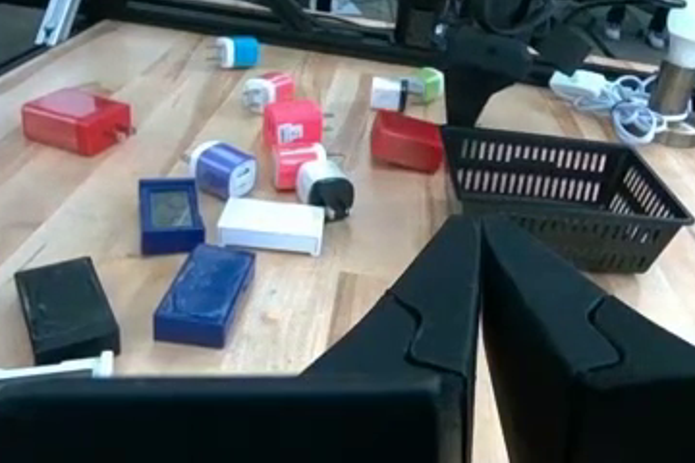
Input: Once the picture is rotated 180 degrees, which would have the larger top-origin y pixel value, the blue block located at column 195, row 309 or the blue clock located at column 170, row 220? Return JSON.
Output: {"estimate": "the blue clock"}
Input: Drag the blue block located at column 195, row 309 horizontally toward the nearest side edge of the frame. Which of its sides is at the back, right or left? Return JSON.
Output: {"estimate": "right"}
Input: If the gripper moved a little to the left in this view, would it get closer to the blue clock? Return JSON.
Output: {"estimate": "yes"}
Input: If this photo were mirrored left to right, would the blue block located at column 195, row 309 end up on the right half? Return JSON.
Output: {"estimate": "yes"}
